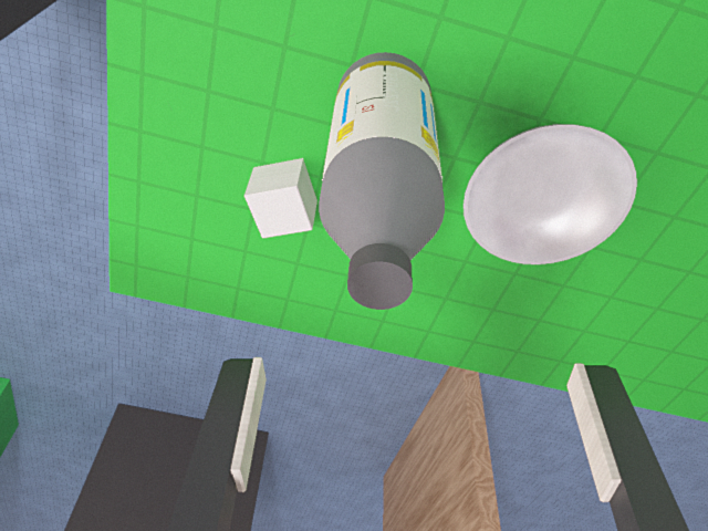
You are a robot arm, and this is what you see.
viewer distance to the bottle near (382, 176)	286 mm.
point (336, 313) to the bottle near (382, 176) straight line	290 mm.
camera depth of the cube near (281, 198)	427 mm.
